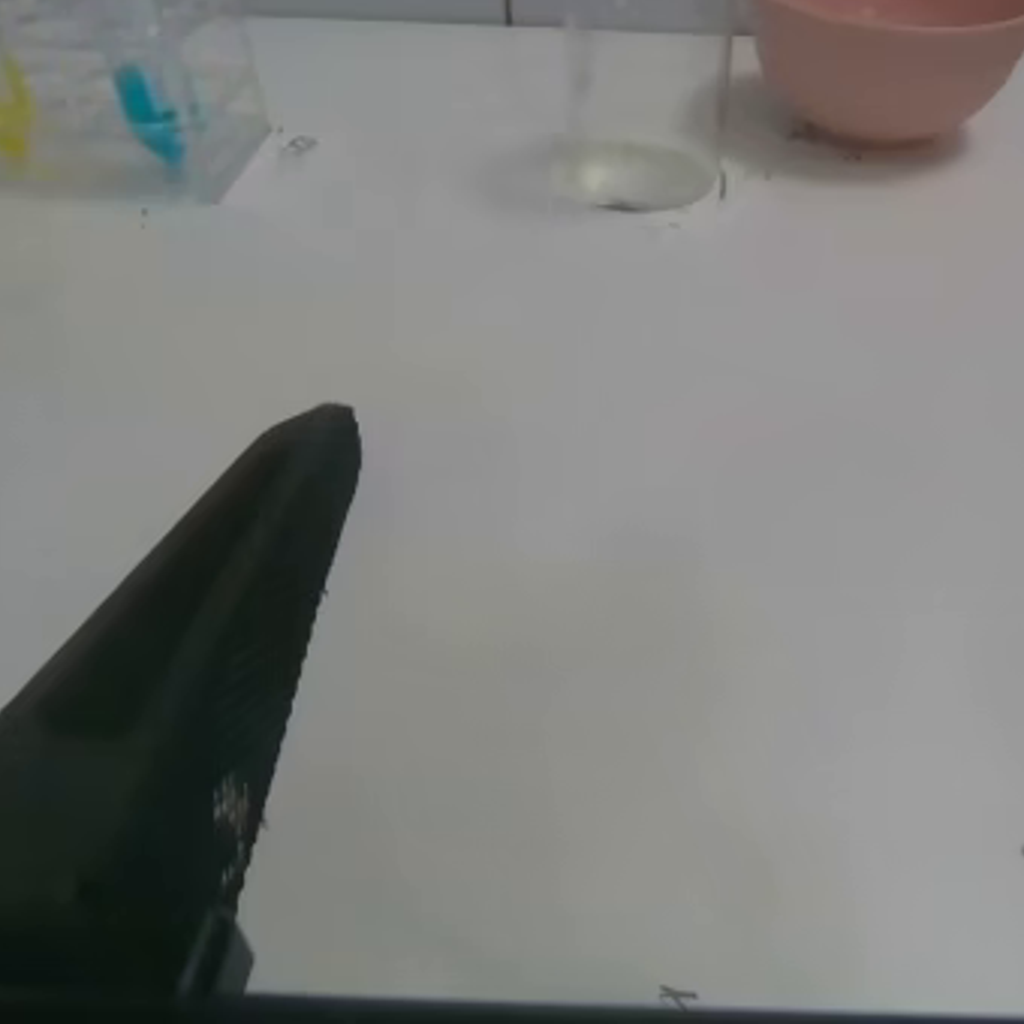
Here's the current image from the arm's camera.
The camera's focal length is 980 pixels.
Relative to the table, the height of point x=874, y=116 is 3 centimetres.
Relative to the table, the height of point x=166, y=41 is 7 centimetres.
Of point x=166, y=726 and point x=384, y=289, point x=166, y=726 is higher.
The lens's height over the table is 22 centimetres.
